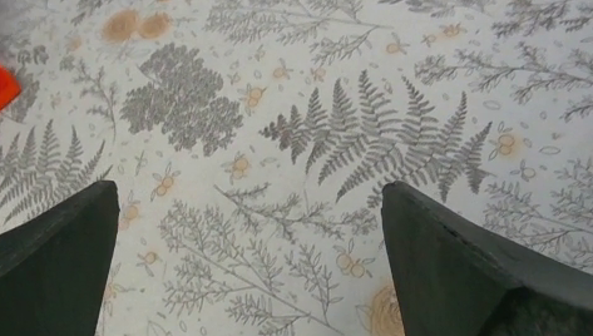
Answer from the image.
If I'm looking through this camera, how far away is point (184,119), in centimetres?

43.1 centimetres

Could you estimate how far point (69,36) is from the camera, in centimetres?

52.0 centimetres

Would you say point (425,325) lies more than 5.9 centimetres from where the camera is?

yes

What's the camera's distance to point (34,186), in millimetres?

451 millimetres

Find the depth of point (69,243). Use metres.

0.108 metres

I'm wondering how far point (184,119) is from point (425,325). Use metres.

0.341 metres

